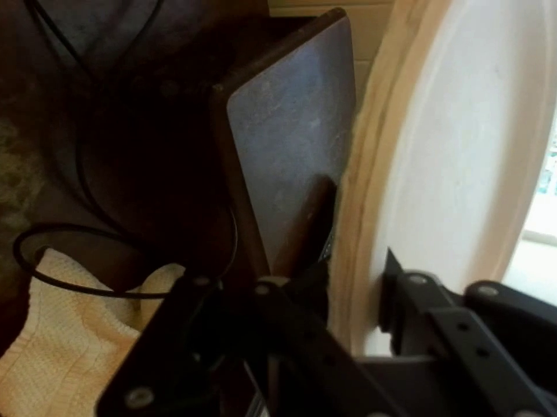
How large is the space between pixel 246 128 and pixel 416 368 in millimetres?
298

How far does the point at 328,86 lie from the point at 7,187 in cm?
31.8

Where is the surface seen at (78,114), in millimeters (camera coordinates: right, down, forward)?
(-170, -80, 362)

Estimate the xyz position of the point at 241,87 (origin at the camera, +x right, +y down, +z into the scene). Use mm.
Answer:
(-30, -99, 347)

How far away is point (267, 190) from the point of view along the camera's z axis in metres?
0.414

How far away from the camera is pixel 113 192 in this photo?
1.346 feet

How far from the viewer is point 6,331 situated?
0.353 m

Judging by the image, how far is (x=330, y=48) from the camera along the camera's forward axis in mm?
451

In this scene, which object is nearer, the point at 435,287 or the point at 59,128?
the point at 435,287

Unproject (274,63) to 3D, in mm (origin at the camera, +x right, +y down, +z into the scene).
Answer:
(-4, -128, 375)

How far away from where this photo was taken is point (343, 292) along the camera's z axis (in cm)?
13.1

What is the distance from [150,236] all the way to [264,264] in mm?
129

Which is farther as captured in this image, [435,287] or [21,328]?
[21,328]

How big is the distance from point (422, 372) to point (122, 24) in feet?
1.265

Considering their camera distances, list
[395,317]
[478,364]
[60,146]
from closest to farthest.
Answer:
[478,364] < [395,317] < [60,146]

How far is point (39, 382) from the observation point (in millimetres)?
355

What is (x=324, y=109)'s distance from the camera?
18.48 inches

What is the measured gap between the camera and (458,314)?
0.324 feet

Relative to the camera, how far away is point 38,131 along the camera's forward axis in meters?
0.339

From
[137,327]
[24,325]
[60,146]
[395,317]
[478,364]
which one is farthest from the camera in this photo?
[137,327]

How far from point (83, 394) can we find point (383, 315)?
0.351 meters

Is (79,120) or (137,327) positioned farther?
(137,327)

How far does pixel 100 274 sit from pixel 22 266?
0.261 feet
